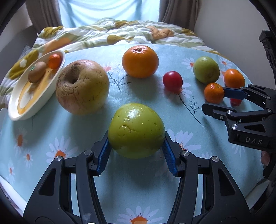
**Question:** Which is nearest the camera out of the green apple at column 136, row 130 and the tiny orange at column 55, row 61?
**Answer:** the green apple

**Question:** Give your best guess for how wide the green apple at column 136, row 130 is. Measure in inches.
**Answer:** roughly 1.9 in

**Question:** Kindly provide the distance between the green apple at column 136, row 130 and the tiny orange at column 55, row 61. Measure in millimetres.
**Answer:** roughly 234 mm

